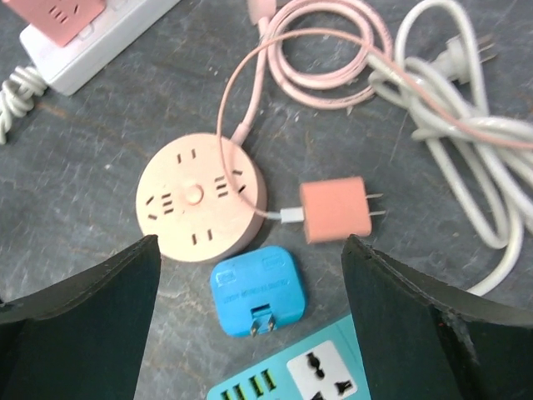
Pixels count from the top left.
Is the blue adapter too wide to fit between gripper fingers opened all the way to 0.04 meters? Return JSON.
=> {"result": true}
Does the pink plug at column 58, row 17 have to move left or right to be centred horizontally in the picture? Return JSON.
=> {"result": "right"}
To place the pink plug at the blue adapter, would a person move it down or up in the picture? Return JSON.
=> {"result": "down"}
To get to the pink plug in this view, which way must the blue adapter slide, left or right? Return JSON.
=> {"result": "left"}
